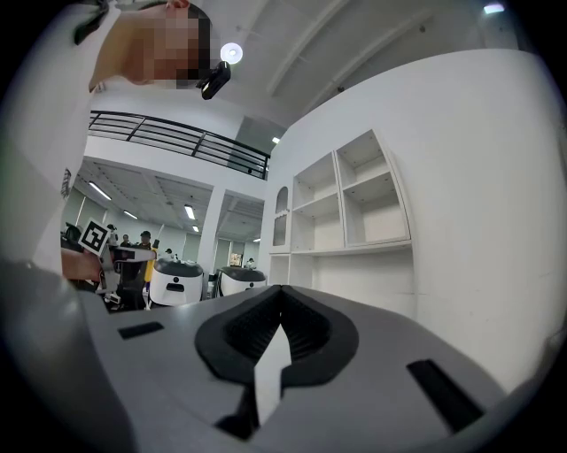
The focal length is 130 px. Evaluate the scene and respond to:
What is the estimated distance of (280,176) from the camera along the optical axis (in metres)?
2.08

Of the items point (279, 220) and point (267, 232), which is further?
point (267, 232)

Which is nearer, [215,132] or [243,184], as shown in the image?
[243,184]

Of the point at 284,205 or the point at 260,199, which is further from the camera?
the point at 260,199

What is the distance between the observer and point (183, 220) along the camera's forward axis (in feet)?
14.78

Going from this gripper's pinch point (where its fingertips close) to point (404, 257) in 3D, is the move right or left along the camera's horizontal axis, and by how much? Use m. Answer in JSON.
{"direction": "right", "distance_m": 0.633}

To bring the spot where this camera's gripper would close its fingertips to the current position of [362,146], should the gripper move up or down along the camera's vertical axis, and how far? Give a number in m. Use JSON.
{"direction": "up", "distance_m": 0.518}

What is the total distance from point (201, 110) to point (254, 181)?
2.55 meters

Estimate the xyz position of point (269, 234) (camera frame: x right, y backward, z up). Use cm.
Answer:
(-20.2, -197.4, -17.3)

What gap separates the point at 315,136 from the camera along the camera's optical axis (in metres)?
1.43

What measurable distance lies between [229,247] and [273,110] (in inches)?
235.20

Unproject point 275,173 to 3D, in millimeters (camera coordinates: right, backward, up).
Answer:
(-149, -2323, 879)

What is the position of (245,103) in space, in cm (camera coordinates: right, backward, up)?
(-105.5, -293.9, 337.2)

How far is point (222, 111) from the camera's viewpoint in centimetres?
271.6

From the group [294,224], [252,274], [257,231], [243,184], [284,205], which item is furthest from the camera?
[257,231]

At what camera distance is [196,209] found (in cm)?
357.9

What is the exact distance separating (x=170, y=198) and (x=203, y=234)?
220.2 centimetres

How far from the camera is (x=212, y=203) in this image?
201.3 cm

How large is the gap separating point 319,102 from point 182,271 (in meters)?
5.34

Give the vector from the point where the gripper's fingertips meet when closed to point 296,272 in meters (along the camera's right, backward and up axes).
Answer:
(0.096, -0.774, -0.289)

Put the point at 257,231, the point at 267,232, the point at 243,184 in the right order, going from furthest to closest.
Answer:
the point at 257,231
the point at 243,184
the point at 267,232

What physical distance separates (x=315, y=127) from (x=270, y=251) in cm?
158.9

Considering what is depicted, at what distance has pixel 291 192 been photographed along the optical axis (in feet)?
3.39

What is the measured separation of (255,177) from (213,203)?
0.96 meters

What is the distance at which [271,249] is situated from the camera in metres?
1.10

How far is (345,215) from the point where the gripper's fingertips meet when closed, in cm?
61.7

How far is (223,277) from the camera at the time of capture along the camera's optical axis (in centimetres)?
138.4
